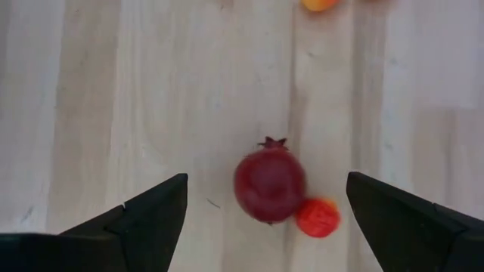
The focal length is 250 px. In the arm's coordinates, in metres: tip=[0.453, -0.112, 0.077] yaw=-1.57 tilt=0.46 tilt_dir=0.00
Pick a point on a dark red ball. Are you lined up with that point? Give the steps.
Dark red ball: pixel (270, 185)
Spot straight below the gripper: (261, 177)
Error right in the picture ≈ 0.005 m
Error up in the picture ≈ -0.005 m
Picture right, in the arm's axes = (cos(yaw), sin(yaw)) = (cos(-1.57), sin(-1.57)) = (0.001, -1.000)
Picture up, in the arm's axes = (-sin(yaw), cos(yaw)) = (1.000, 0.001)
Move = error right × picture right + error up × picture up = 0.005 × (0.001, -1.000) + (-0.005) × (1.000, 0.001) = (-0.005, -0.005) m
Target = tip + move = (0.453, -0.112) + (-0.005, -0.005) = (0.448, -0.117) m
Distance to move = √((-0.005)² + (-0.005)²) = 0.007 m
Lined up (within 0.02 m)? 0.007 < 0.02, so yes
